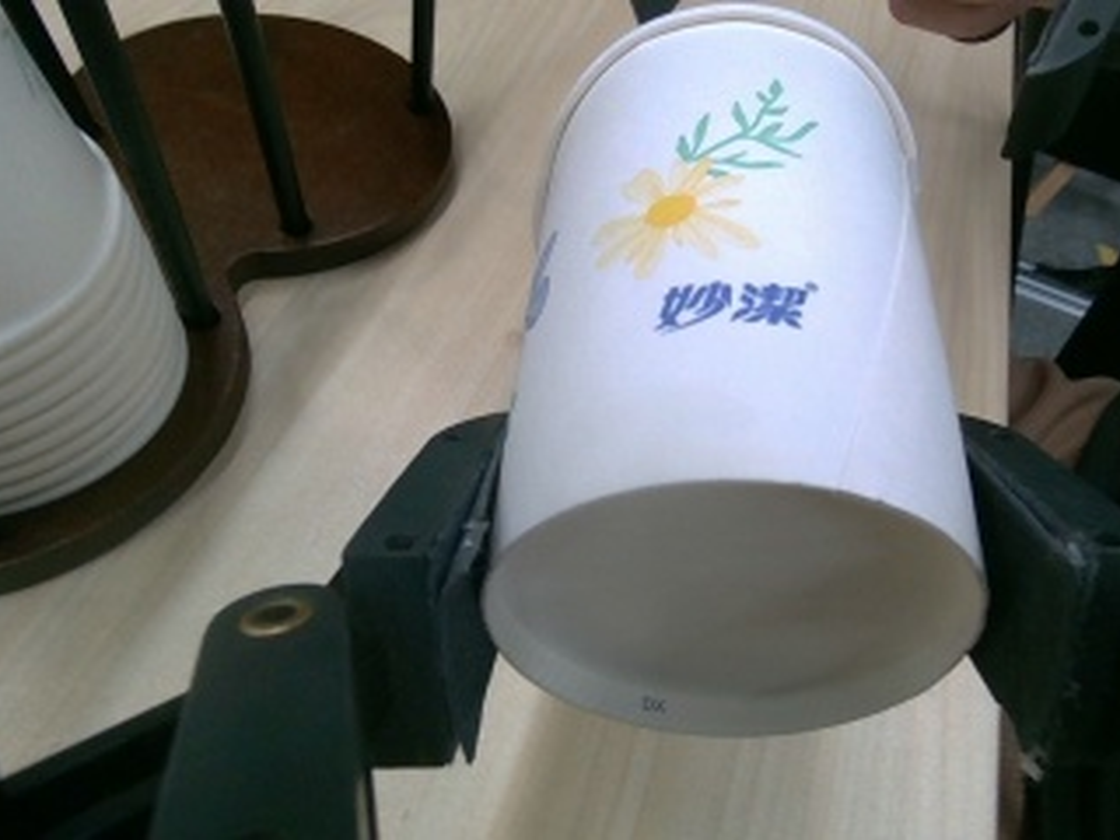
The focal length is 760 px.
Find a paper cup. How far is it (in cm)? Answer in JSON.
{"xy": [736, 593], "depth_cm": 7.0}
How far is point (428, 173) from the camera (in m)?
0.228
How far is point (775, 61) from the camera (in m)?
0.092
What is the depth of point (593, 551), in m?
0.066
